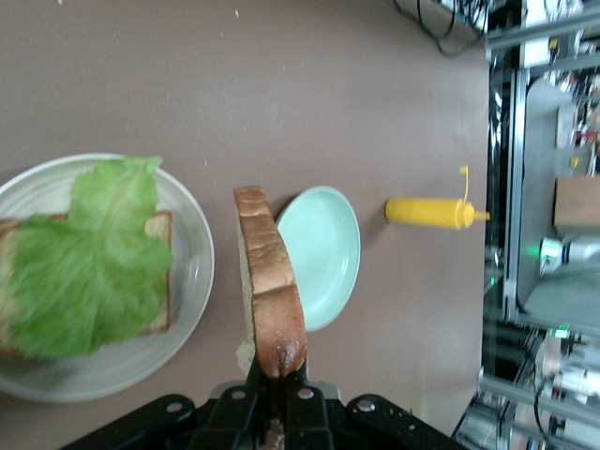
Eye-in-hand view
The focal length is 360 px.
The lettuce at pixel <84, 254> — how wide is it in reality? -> The width across the lettuce at pixel <84, 254> works out to 12.1 cm.
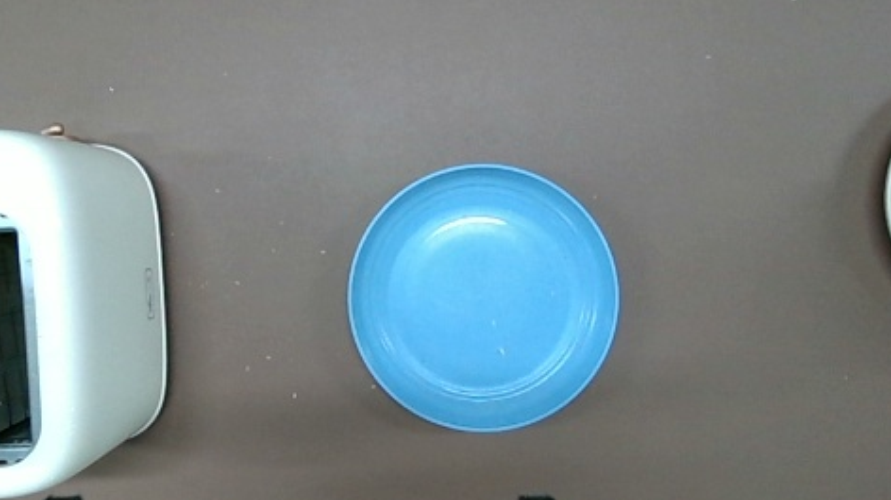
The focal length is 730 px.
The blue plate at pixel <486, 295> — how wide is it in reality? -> The width across the blue plate at pixel <486, 295> works out to 20.0 cm.
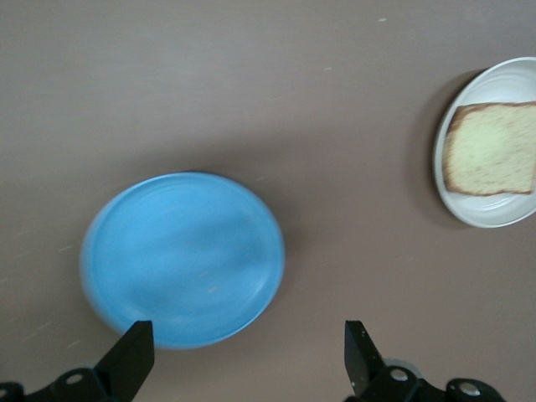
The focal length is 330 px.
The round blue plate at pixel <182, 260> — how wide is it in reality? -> The width across the round blue plate at pixel <182, 260> works out to 21.9 cm.
